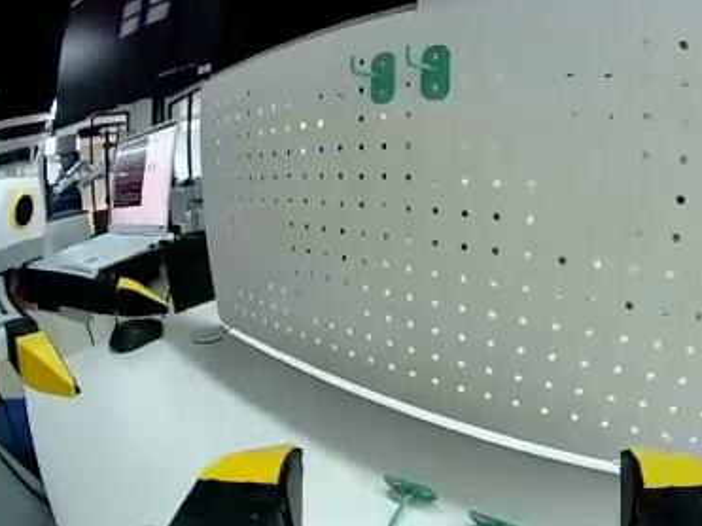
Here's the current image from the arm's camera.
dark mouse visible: Yes
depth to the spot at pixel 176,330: 62.9 centimetres
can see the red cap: No
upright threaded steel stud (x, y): Not in view
